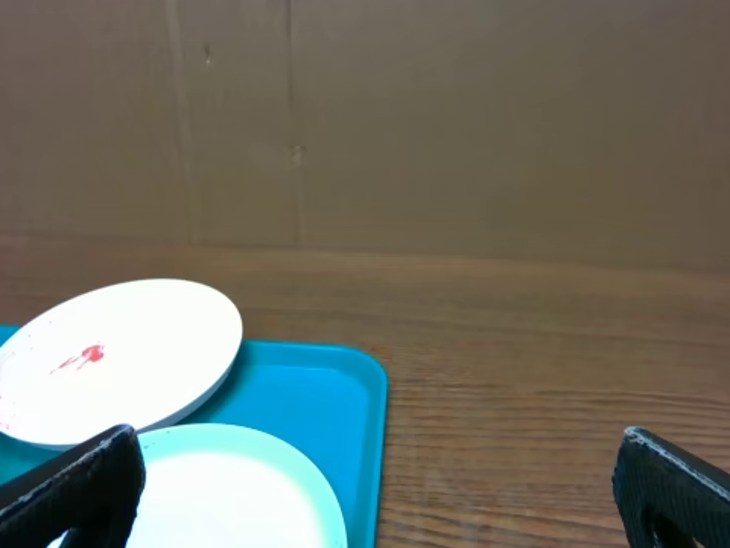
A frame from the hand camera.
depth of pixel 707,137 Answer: 52.3 centimetres
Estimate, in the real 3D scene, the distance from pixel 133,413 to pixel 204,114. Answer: 37.4 centimetres
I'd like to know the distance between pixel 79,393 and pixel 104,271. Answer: 25.0 centimetres
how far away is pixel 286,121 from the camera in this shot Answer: 58.2 centimetres
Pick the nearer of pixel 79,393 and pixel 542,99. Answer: pixel 79,393
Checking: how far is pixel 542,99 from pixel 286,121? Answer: 29.0 centimetres
